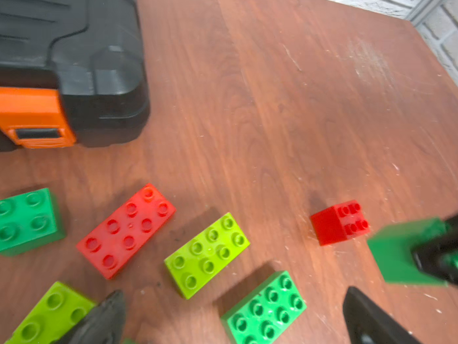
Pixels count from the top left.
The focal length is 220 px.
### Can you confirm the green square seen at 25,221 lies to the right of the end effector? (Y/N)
N

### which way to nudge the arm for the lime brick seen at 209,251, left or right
left

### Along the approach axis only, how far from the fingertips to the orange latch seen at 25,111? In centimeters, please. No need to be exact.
7

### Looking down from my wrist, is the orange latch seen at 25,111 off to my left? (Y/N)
Y

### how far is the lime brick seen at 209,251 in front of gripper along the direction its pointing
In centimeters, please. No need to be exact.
7

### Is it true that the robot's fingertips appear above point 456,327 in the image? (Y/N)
Y

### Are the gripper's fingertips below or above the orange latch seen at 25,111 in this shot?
below

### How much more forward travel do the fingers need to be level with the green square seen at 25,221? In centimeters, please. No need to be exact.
5

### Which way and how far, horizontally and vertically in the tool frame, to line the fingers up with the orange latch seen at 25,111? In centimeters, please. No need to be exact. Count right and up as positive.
-13, 6

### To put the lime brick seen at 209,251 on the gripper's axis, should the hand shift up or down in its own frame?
down

